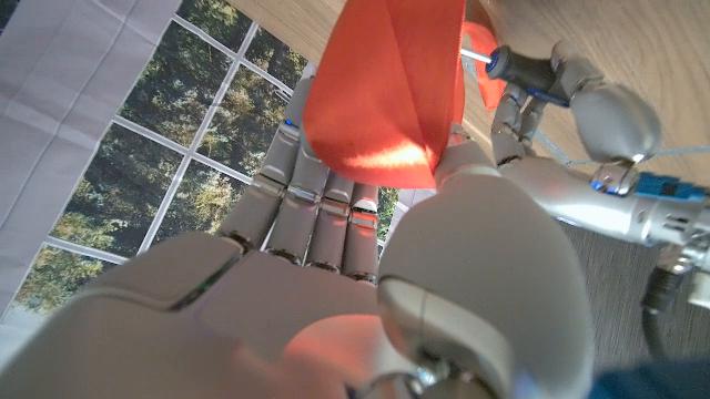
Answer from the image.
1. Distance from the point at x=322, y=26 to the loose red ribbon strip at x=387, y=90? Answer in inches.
17.6 in
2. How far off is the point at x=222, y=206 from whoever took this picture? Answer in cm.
47.5 cm
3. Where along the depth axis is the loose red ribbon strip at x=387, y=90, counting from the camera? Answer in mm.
86 mm
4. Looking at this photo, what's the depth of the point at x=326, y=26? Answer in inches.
17.2 in
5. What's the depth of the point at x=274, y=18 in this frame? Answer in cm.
46.8 cm
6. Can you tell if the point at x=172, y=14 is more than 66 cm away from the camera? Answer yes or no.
no
